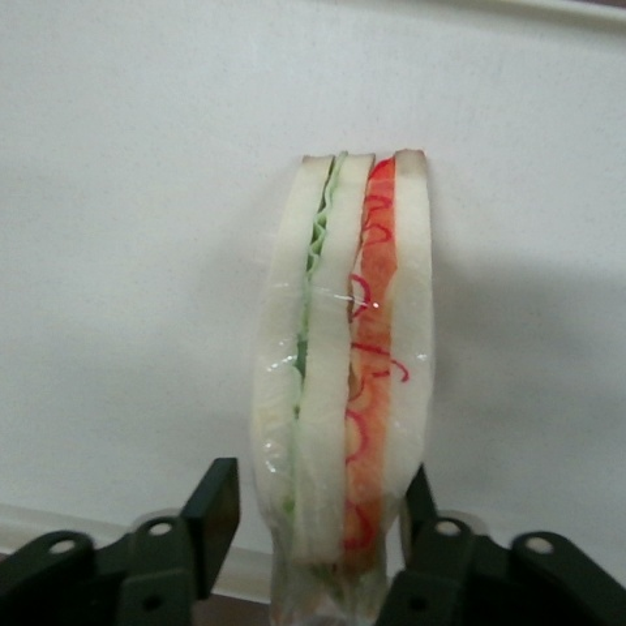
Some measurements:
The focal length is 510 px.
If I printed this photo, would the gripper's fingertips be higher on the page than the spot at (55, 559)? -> Yes.
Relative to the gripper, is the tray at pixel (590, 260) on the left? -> no
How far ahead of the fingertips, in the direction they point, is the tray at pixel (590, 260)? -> The tray at pixel (590, 260) is 0.043 m ahead.
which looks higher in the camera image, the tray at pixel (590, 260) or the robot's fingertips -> In the camera image, the tray at pixel (590, 260) appears higher than the robot's fingertips.
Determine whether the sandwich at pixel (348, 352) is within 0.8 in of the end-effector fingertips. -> no
